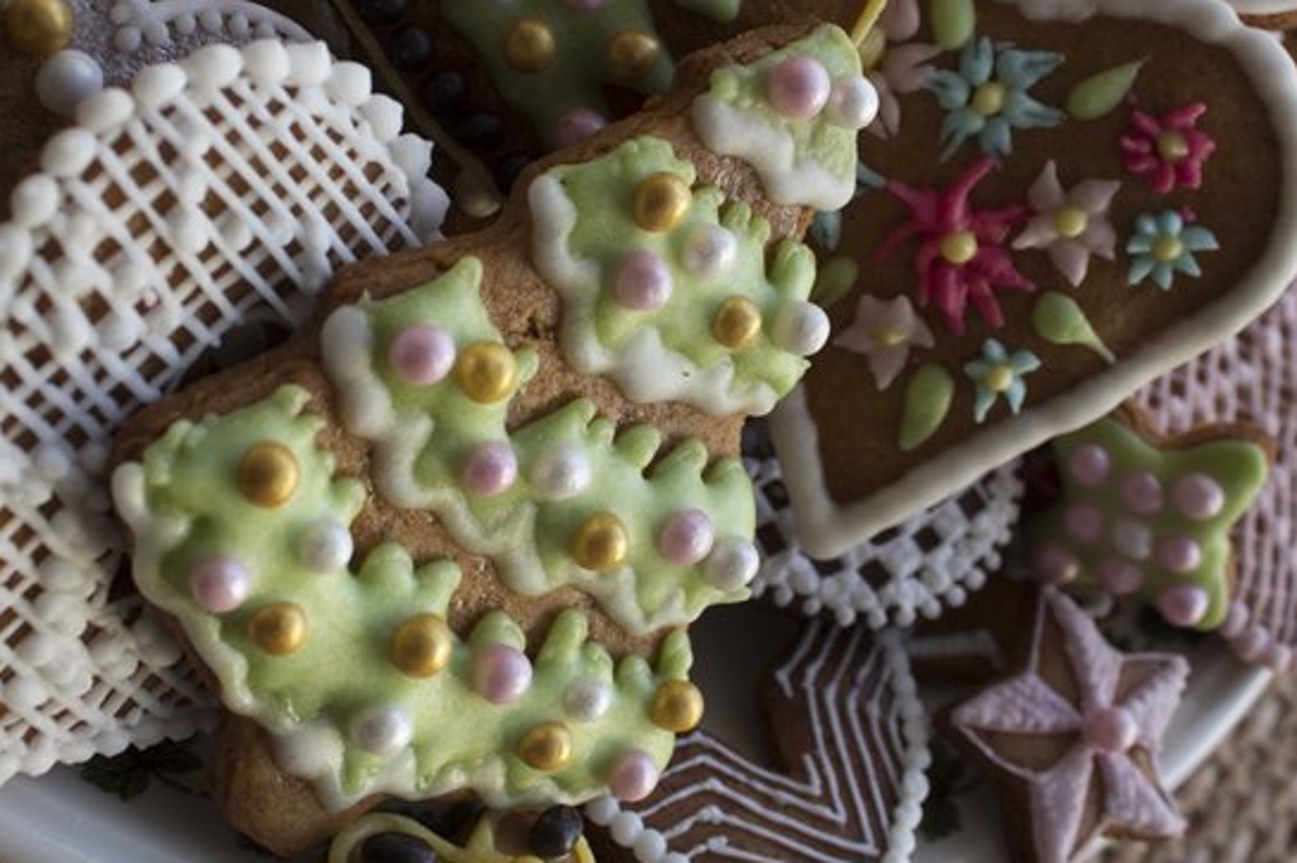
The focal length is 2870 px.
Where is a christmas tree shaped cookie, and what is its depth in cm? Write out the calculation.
Pixel: (501, 463)
Endpoints: (222, 792), (852, 48)
Size in the image = √((852 - 222)² + (792 - 48)²) = 975 px
True size ≈ 9.6 cm
Depth = focal length · true size / size in the image = 2870 · 9.6 / 975 = 28.3 cm
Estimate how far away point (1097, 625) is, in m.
0.37
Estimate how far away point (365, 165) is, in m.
0.29
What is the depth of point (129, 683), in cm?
28.3
